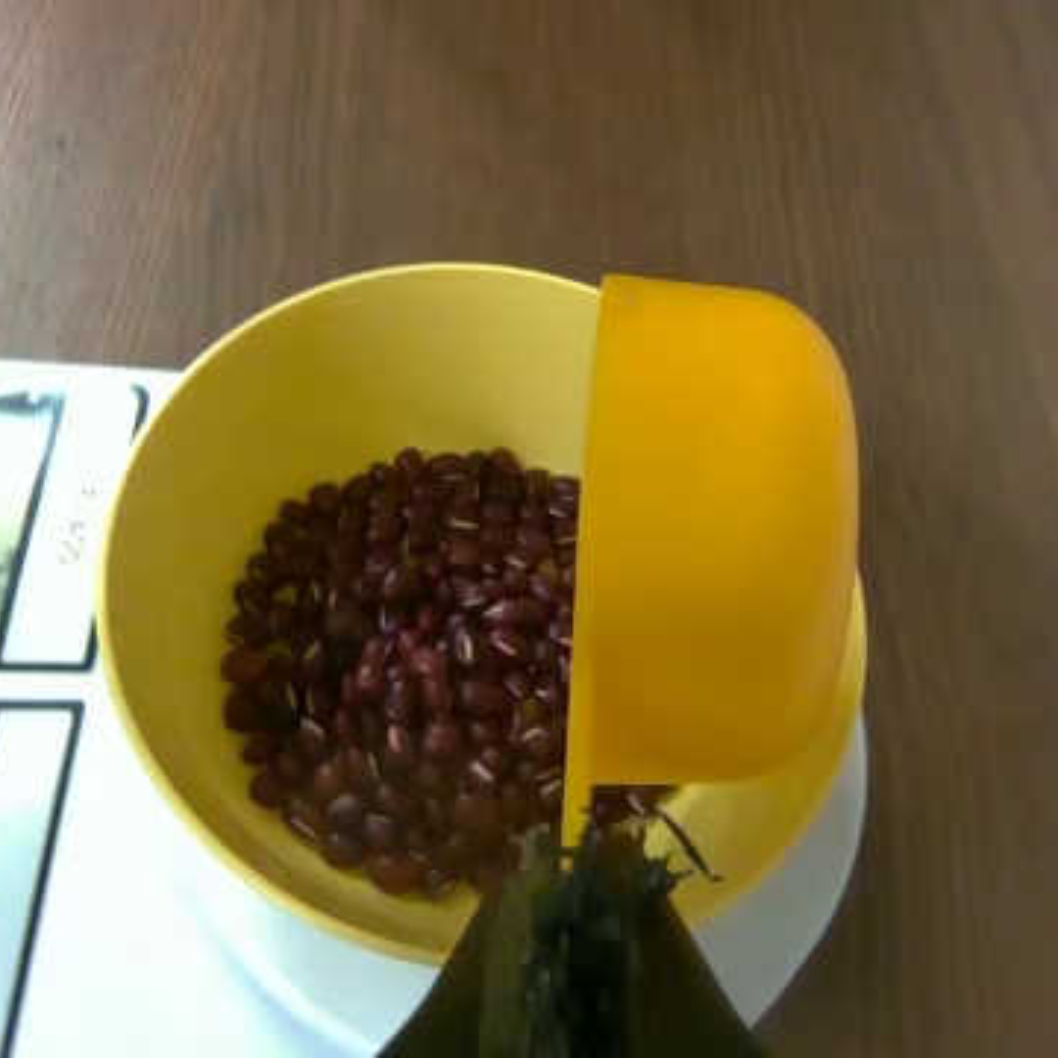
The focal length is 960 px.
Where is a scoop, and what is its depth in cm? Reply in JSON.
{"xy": [718, 512], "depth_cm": 9.6}
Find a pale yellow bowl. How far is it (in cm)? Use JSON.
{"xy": [424, 354], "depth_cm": 18.3}
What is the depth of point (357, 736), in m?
0.167
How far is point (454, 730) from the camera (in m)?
0.167
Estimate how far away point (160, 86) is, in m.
0.285
